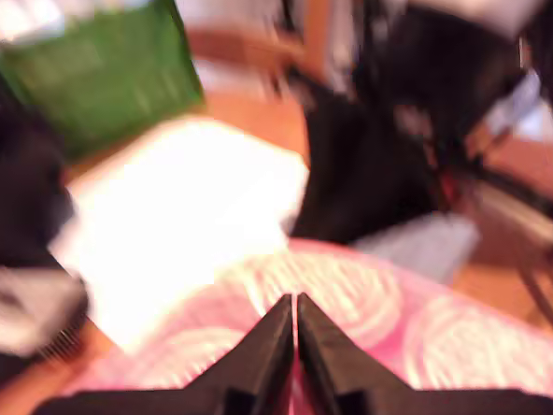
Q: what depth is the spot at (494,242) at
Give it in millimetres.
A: 300 millimetres.
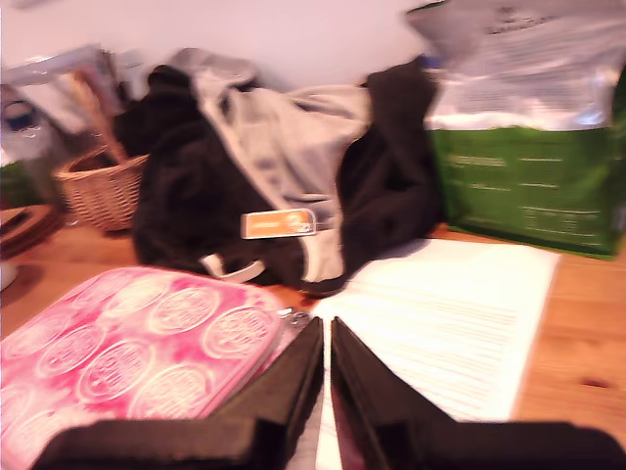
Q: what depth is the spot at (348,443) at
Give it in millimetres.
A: 97 millimetres.
